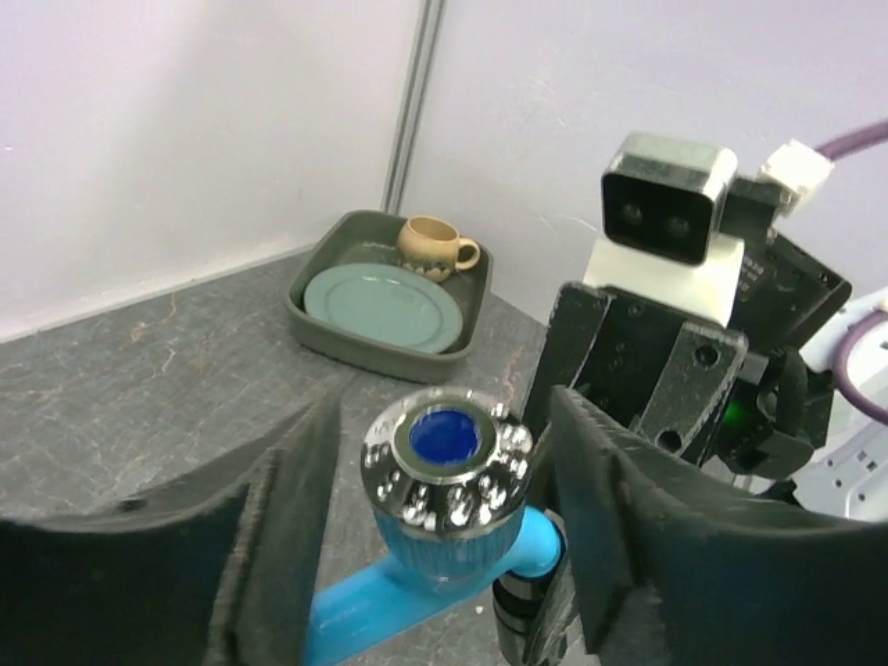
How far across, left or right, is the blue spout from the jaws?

My estimate is 1.5 cm left.

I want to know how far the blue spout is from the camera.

That's 13.3 cm.

